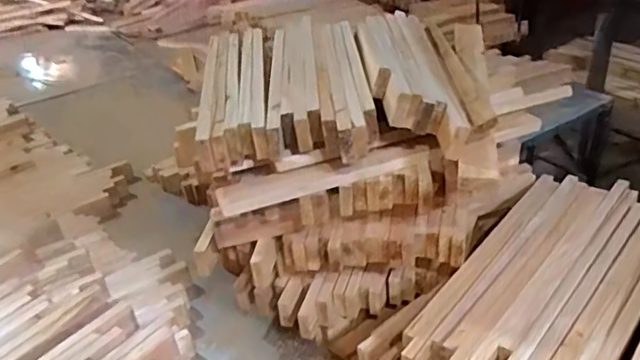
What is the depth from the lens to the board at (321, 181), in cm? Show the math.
Edges: (218, 202), (425, 145)
True span across the view ≈ 30.3 cm
Span in pixels = √((425 − 218)² + (202 − 145)²) = 215 px
Focal length ≈ 560 px
Depth = focal length × true span ÷ span in pixels = 560 × 30.3 ÷ 215 = 78.9 cm
